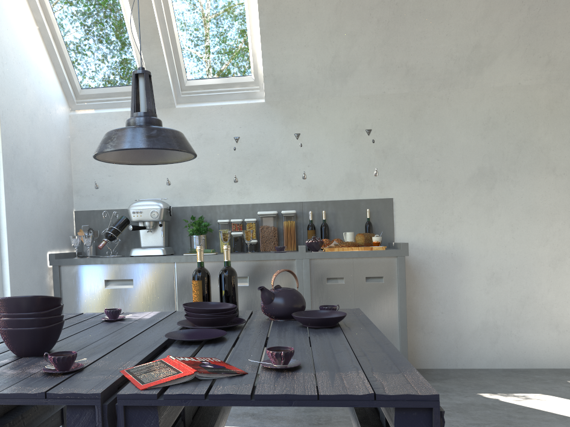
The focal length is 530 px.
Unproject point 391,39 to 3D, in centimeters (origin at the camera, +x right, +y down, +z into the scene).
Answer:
(84, -135, 437)

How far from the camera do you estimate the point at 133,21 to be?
4.27 metres

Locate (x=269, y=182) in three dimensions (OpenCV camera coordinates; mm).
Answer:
(-136, -267, 4689)

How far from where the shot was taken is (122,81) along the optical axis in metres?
4.73

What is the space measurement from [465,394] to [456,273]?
1.13 metres

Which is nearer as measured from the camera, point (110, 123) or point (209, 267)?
point (209, 267)

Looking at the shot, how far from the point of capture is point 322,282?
410 centimetres

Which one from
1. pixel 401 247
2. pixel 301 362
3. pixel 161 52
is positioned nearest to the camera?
pixel 301 362

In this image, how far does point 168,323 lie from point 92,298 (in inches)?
82.0

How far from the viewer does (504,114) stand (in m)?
4.68

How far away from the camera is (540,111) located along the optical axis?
468cm

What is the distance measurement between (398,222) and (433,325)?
0.93m

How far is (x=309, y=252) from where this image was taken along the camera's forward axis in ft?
13.7

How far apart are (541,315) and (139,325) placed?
364cm

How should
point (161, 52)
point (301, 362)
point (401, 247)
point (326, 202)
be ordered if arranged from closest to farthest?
point (301, 362) < point (401, 247) < point (161, 52) < point (326, 202)

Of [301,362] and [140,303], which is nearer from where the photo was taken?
[301,362]

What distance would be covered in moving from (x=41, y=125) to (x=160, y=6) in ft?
4.42

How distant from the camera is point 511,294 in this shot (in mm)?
4611

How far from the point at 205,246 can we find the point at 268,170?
88cm

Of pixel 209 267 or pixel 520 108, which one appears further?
pixel 520 108

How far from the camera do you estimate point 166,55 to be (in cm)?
448

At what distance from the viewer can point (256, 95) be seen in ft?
15.6

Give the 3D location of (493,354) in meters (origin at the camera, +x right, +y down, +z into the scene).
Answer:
(1.75, 1.20, 4.59)
